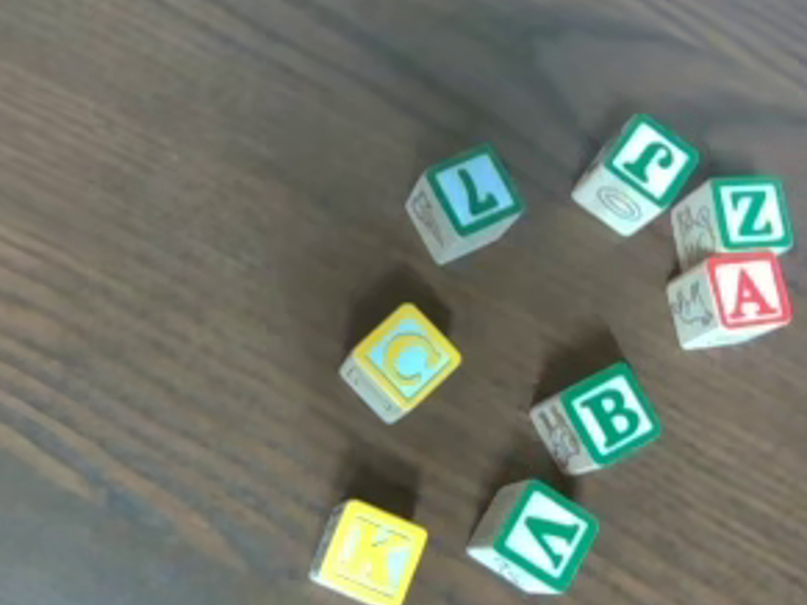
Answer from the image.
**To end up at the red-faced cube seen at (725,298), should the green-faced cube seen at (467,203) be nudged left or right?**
right

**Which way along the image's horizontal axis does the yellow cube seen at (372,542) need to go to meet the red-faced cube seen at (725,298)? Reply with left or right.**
right

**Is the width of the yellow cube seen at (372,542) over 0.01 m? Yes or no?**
yes

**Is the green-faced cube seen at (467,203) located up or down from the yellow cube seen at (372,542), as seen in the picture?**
up

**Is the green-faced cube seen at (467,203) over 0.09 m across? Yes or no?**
no

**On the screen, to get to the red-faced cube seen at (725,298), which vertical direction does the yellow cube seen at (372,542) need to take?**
up

